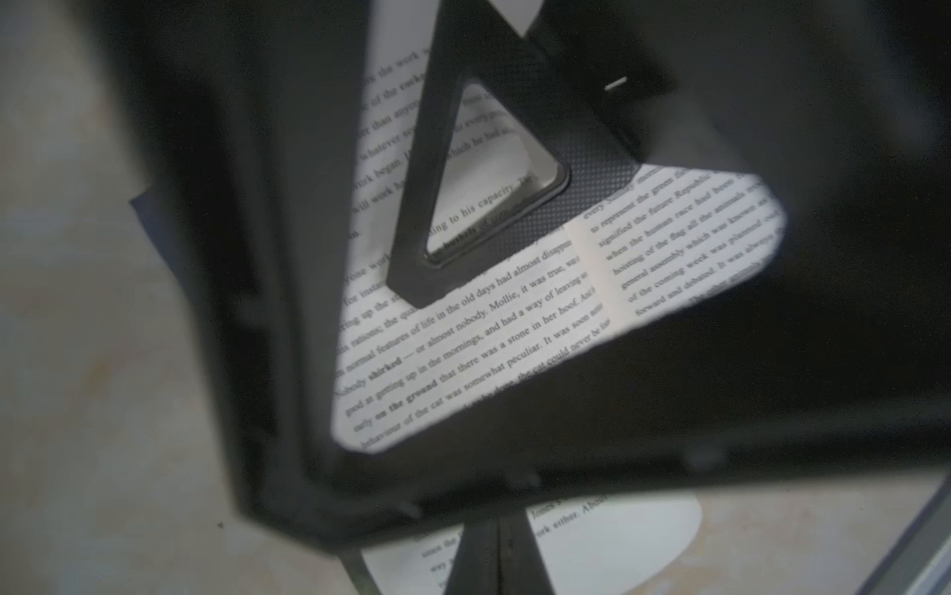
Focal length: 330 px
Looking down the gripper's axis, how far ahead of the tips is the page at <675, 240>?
Approx. 75 mm
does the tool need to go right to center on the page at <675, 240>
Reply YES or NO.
YES
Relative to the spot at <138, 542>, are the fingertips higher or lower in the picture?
Higher
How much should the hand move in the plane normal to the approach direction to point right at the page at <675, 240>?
Right by 83 mm, up by 46 mm
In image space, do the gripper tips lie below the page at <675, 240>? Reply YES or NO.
YES
